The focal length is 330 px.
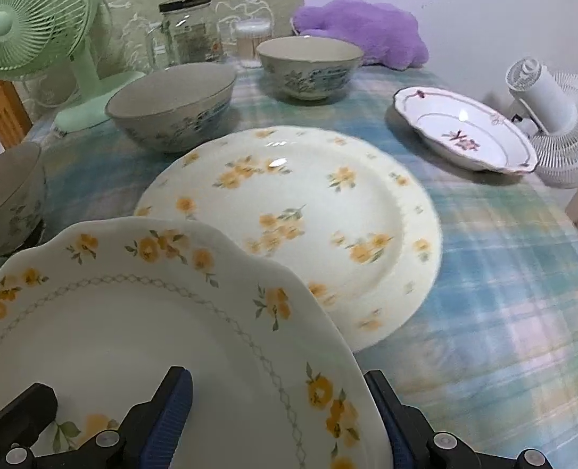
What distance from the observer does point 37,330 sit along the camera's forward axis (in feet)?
0.385

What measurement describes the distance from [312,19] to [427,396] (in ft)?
1.773

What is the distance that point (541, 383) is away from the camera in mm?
159

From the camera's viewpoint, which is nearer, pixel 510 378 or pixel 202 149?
pixel 510 378

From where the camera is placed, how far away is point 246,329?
11.5cm

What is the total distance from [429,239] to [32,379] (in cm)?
23.5

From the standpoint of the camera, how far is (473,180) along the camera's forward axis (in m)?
0.293

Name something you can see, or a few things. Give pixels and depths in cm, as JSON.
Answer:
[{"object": "larger flowered plate", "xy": [302, 225], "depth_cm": 23.8}, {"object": "small pink-flowered dish", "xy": [462, 129], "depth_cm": 35.3}, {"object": "blue-patterned bowl", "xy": [310, 68], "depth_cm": 31.5}]

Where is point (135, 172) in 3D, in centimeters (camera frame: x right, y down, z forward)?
(-15.2, -6.8, 30.2)

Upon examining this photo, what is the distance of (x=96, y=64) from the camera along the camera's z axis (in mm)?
467

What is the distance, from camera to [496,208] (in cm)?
26.7

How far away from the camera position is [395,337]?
186mm

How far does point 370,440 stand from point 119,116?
286mm

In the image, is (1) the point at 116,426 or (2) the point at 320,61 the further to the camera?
(2) the point at 320,61

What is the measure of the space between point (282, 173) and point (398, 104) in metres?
0.163

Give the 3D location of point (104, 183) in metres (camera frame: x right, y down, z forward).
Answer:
(-0.185, -0.059, 0.294)

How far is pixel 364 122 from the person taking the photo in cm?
35.5

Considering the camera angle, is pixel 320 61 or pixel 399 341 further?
pixel 320 61
